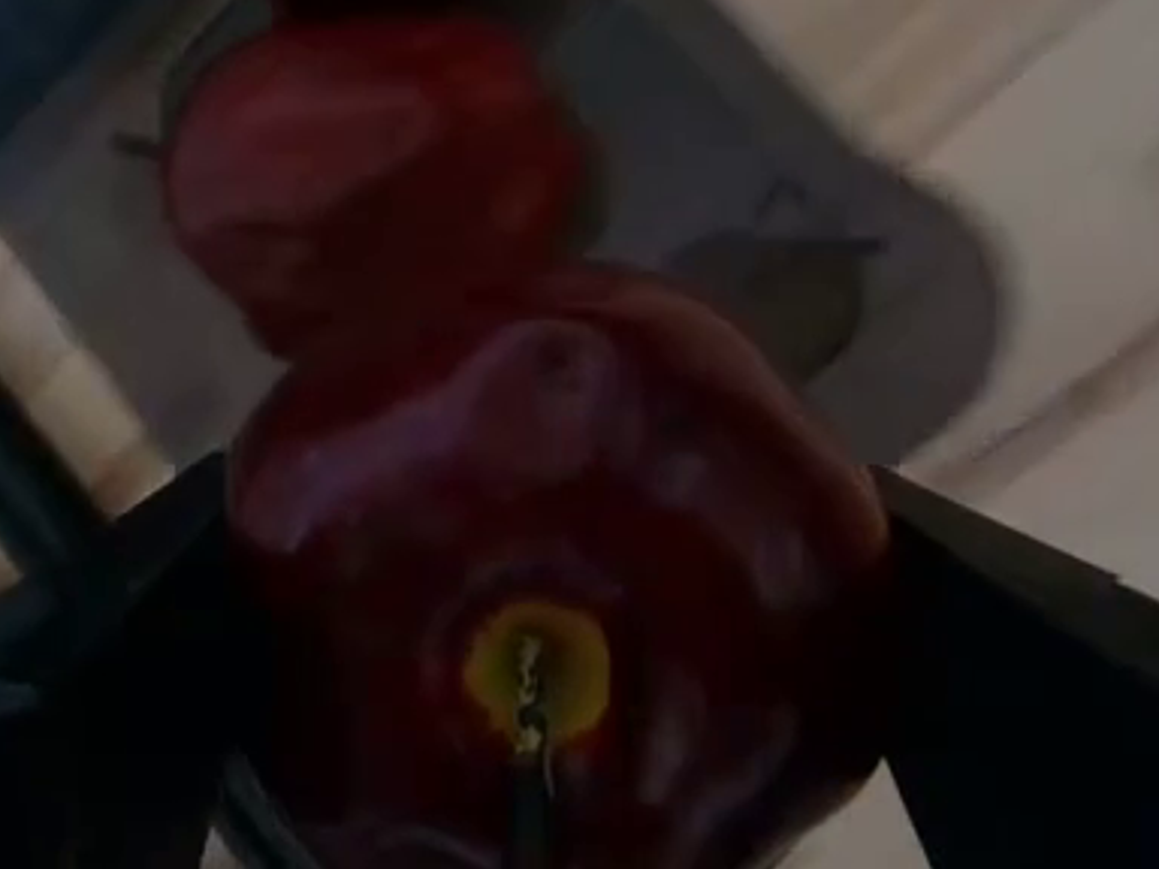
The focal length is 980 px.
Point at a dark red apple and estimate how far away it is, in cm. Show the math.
Pixel: (541, 481)
Edge pixels: (249, 570), (885, 570)
Size in pixels = 885 - 249 = 636 px
Real size ≈ 5.2 cm
Distance from the camera = focal length * real size / size in pixels = 980 * 5.2 / 636 = 8.0 cm
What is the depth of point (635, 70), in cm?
23.8
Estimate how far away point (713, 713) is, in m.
0.074
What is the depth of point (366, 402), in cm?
7.8
